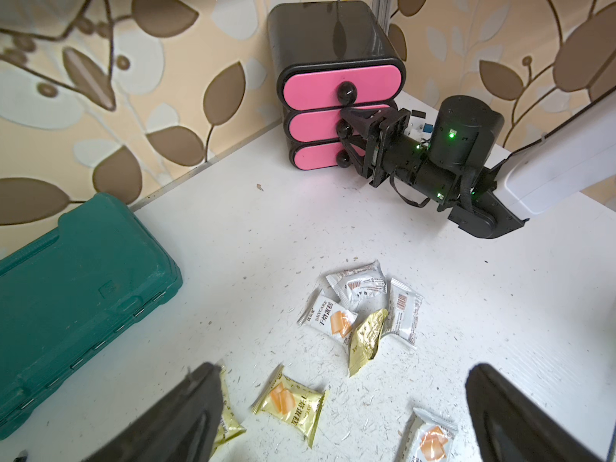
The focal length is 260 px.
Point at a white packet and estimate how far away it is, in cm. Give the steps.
Location: (405, 300)
Endpoints: (388, 311), (417, 315)
Apparent span = √((417 − 388)² + (315 − 311)²) = 29 px
True span ≈ 4.2 cm
Depth = focal length × true span / apparent span = 260 × 4.2 / 29 = 37.7 cm
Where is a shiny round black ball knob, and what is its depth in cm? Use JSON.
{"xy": [346, 90], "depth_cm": 38.3}
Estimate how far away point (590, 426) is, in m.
0.32
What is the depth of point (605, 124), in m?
0.20
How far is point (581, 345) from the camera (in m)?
0.36
